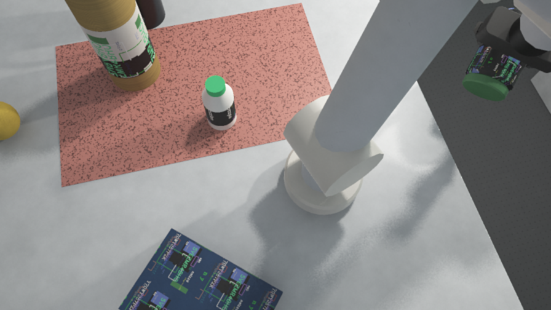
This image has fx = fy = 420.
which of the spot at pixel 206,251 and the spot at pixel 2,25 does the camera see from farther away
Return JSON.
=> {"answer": "spot at pixel 2,25"}
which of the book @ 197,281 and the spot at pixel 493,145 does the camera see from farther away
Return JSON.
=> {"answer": "spot at pixel 493,145"}
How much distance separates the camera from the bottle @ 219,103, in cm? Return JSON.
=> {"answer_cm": 64}
